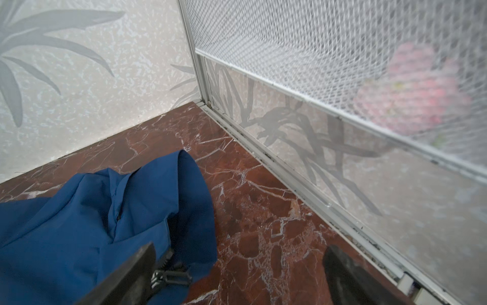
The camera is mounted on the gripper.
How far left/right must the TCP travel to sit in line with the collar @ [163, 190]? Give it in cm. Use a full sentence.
The horizontal offset in the image from the tool tip to the collar @ [163, 190] is 10.5 centimeters to the left.
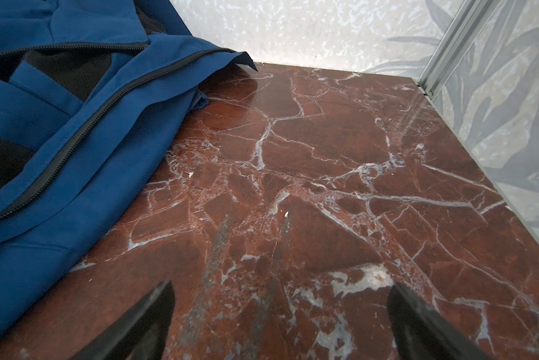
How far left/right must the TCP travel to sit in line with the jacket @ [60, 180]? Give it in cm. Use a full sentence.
The horizontal offset in the image from the tool tip to the jacket @ [60, 180] is 16.1 centimeters to the left.
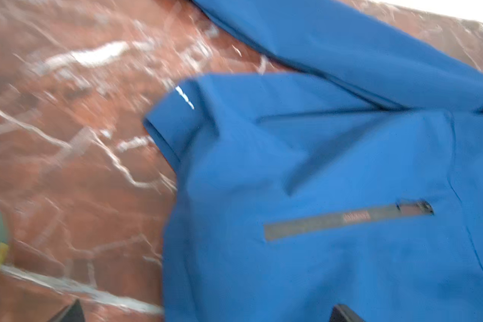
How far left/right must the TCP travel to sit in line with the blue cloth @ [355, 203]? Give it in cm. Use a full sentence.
The horizontal offset in the image from the tool tip to the blue cloth @ [355, 203] is 12.6 centimeters to the right.
